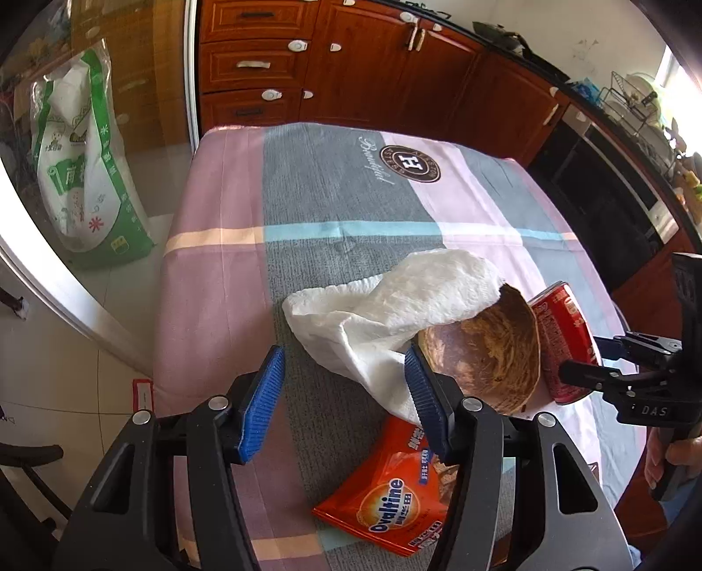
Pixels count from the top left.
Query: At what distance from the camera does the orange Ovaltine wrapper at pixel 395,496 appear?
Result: about 10.0 centimeters
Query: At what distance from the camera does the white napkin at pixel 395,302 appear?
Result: about 11.9 centimeters
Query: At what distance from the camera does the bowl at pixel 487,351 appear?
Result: about 17.8 centimeters
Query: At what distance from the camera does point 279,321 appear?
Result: about 16.5 centimeters
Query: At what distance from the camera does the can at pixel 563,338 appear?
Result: about 15.2 centimeters
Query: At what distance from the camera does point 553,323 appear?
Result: about 16.1 centimeters
